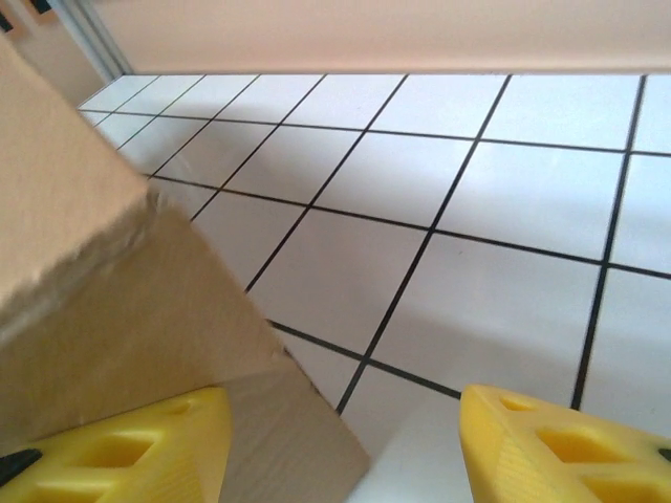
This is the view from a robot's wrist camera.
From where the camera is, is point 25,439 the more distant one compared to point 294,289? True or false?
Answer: false
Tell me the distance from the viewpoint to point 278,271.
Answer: 286 mm
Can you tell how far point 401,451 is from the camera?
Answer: 191 mm
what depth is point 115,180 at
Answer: 69 mm
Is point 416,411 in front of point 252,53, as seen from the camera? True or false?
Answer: true
